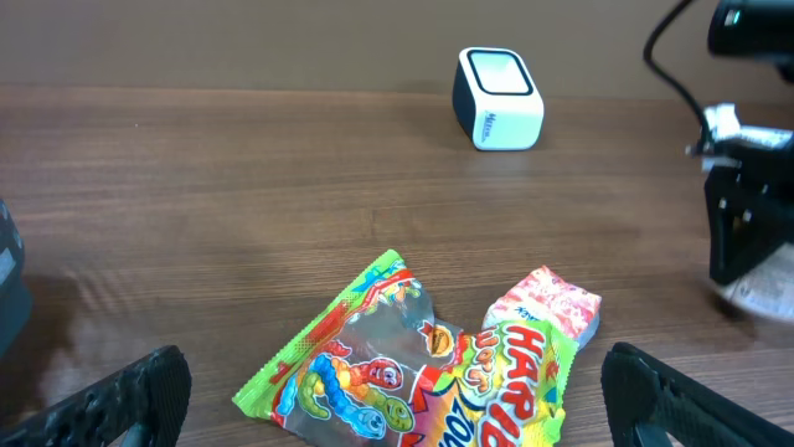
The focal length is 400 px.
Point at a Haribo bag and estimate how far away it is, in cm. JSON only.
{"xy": [410, 371], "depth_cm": 20.1}
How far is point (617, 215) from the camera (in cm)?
42.0
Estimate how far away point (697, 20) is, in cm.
61.7
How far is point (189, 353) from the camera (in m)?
0.254
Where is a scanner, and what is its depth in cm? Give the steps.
Pixel: (499, 96)
Endpoints: (453, 99), (542, 99)
Span in pixels = 542 − 453 = 89 px
Real span ≈ 11.2 cm
Distance = focal length × real span ÷ span in pixels = 400 × 11.2 ÷ 89 = 50.3 cm
